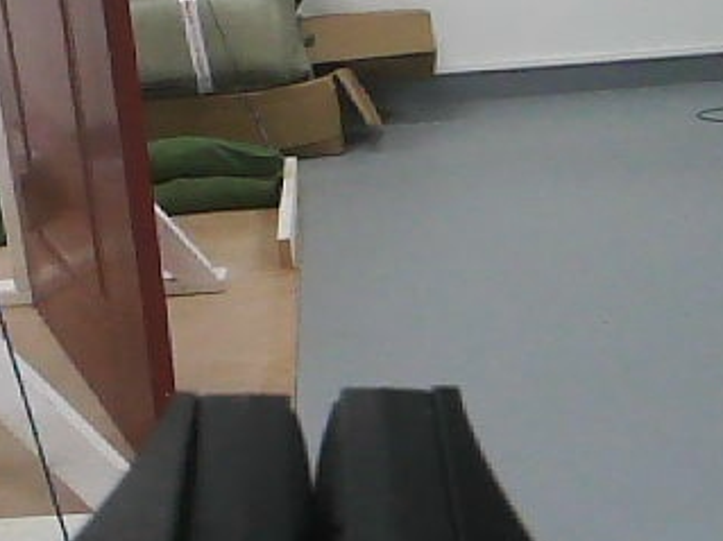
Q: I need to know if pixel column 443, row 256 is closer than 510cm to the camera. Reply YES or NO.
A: YES
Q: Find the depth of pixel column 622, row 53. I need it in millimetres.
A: 3999mm
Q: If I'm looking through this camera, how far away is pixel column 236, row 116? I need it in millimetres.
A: 3410mm
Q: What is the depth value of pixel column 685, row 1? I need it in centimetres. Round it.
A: 392cm
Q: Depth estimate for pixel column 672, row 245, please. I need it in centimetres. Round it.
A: 266cm
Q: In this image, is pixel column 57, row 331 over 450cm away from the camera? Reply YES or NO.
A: NO
